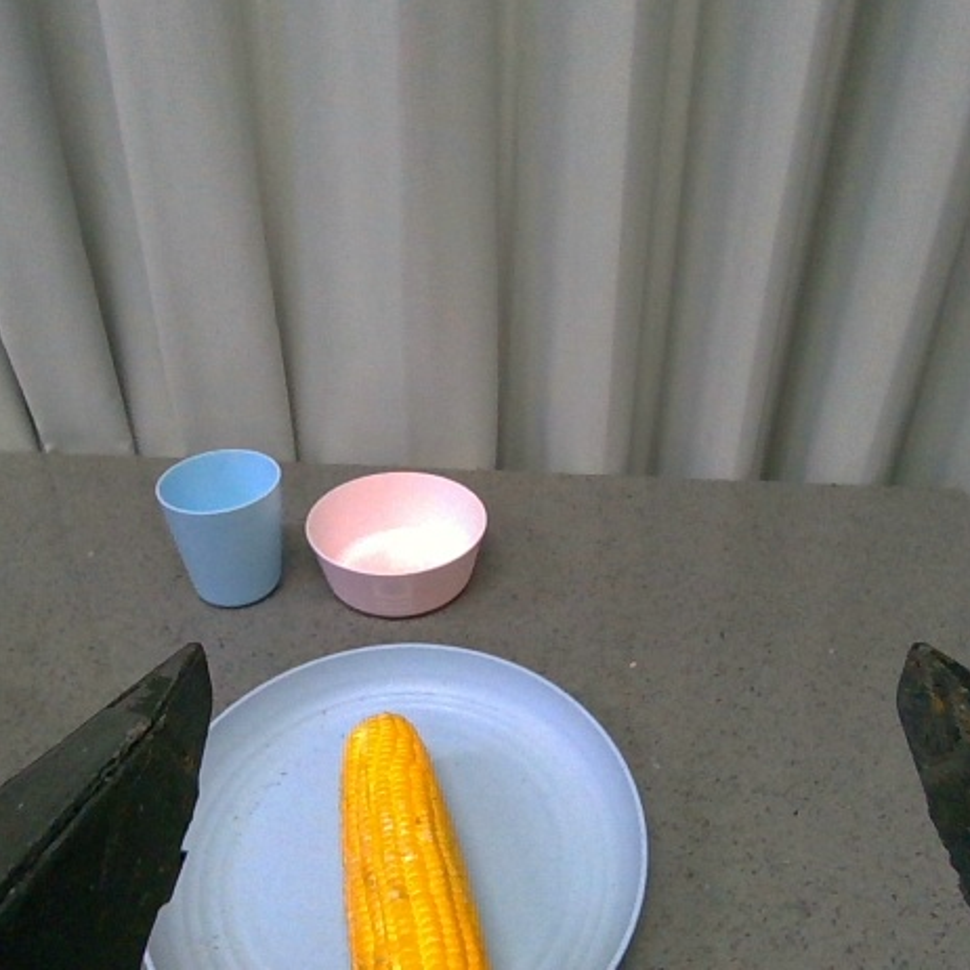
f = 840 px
Input: Where does the corn sit, left or right, with respect to the gripper?
Output: Easy: left.
Input: How far forward of the tool tip is the corn, along the tool axis?
Output: Roughly 121 mm.
